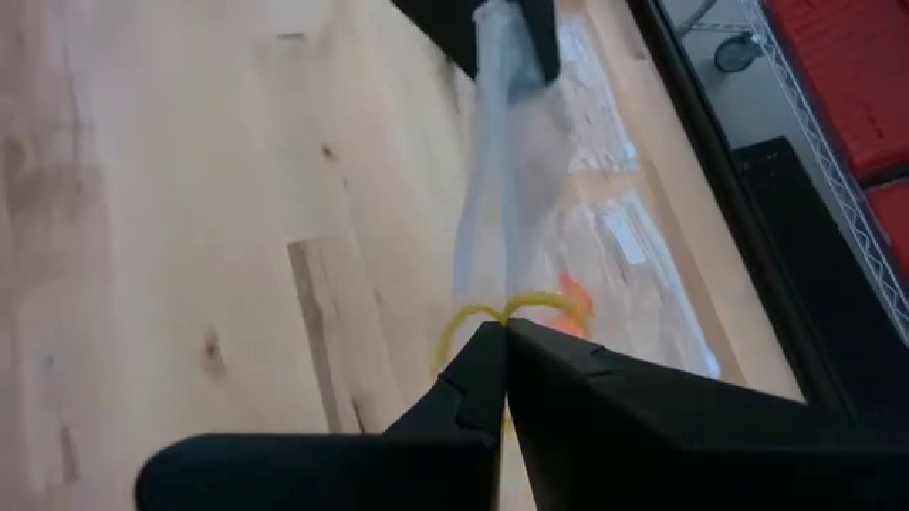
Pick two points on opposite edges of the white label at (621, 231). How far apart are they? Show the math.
True span: about 4.5 cm
Opposite edges: (613, 212), (637, 265)
Span in pixels = sqrt((637 - 613)^2 + (265 - 212)^2) = 58 px
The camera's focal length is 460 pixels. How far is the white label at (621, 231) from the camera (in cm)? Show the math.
Distance from the camera = focal length * true span / span in pixels = 460 * 4.5 / 58 = 35.7 cm
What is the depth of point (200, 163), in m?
0.280
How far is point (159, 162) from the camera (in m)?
0.273
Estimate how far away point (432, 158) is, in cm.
33.0
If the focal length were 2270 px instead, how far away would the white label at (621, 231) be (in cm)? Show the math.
Distance from the camera = focal length * true span / span in pixels = 2270 * 4.5 / 58 = 176.1 cm
